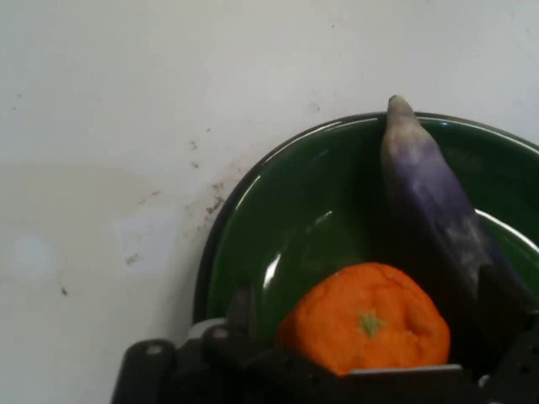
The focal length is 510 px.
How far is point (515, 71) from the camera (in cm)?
35.9
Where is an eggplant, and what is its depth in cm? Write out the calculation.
Pixel: (429, 201)
Endpoints: (413, 235), (469, 199)
Size in the image = √((469 − 413)² + (235 − 199)²) = 67 px
Actual size ≈ 2.9 cm
Distance from the camera = focal length × actual size ÷ size in the image = 510 × 2.9 ÷ 67 = 22.1 cm
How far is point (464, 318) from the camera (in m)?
0.201
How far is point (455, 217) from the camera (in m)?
0.218
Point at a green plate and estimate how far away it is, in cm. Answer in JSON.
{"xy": [306, 216], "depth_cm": 24.8}
